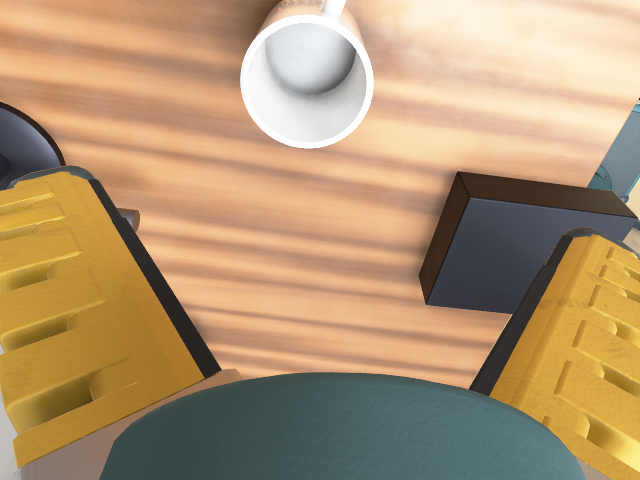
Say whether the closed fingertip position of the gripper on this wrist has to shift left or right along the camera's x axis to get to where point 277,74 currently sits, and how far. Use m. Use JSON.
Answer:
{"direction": "left", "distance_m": 0.036}

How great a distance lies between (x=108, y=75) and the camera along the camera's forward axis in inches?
13.87

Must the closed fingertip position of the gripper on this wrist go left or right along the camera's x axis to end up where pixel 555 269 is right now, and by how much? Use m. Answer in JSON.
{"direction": "right", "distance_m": 0.049}

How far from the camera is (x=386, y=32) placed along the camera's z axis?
33.1cm

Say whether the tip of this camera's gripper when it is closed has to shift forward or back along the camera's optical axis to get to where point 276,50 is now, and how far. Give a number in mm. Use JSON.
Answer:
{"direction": "forward", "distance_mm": 215}

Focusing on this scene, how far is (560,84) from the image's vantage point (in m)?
0.353

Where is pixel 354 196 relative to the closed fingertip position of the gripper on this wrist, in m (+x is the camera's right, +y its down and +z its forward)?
(0.030, -0.042, 0.301)

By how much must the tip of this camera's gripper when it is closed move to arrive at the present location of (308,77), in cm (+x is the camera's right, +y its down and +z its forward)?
(-1.2, -12.8, 22.7)

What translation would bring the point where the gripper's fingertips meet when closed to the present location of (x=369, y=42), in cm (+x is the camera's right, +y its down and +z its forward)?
(3.4, -15.0, 21.7)

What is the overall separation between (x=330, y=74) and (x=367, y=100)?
87mm

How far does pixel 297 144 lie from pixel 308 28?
0.098m

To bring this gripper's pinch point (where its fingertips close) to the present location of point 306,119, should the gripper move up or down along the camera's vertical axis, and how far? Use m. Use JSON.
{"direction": "up", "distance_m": 0.088}

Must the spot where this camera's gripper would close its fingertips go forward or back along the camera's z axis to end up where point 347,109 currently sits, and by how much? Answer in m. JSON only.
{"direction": "forward", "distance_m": 0.184}

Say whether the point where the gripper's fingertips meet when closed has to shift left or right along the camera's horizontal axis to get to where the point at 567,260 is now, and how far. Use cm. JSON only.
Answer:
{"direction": "right", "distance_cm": 5.3}

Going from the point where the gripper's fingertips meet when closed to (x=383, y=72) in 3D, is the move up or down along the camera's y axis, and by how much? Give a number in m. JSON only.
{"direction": "up", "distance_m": 0.133}

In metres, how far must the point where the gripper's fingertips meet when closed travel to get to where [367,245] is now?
0.341

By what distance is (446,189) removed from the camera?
0.414 meters

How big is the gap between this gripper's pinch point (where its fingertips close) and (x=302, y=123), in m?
0.212

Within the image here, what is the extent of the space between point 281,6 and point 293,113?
2.70 inches

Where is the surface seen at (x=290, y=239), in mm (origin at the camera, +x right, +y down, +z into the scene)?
(-30, -1, 452)
